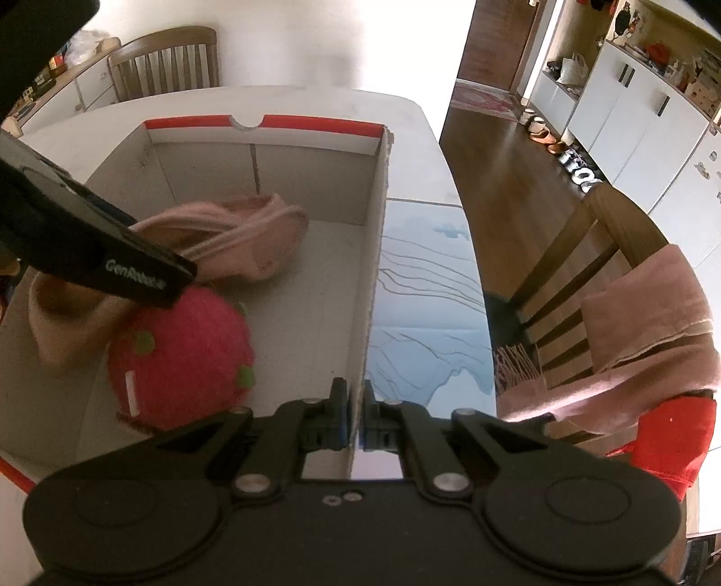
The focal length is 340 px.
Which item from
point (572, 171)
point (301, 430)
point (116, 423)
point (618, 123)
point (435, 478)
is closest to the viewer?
point (435, 478)

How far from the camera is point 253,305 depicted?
247 mm

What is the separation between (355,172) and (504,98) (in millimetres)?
2920

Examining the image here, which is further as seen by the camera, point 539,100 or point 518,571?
point 539,100

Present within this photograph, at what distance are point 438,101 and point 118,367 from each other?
134.0 centimetres

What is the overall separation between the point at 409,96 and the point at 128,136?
1.182m

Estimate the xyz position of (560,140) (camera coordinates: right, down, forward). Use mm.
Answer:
(1477, -1219, 1903)

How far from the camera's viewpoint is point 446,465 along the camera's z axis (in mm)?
61

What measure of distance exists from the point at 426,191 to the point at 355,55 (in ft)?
3.181

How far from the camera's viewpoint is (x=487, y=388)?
24.0 cm

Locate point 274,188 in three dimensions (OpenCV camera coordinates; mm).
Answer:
(-71, -101, 266)

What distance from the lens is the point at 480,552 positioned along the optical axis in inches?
1.52

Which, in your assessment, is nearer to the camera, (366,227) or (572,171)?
(366,227)

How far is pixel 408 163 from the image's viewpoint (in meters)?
0.369

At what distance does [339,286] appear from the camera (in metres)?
0.263

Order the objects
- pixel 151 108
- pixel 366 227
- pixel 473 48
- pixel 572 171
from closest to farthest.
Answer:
pixel 366 227 → pixel 151 108 → pixel 572 171 → pixel 473 48

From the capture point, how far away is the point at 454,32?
0.840 m

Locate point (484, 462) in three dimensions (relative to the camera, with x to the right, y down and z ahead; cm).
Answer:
(2.8, 3.4, 6.5)

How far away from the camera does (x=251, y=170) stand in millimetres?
249

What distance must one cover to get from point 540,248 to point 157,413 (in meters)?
1.602

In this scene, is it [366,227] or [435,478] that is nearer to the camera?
[435,478]

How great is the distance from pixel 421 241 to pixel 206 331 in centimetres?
21.2

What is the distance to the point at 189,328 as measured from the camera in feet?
0.539
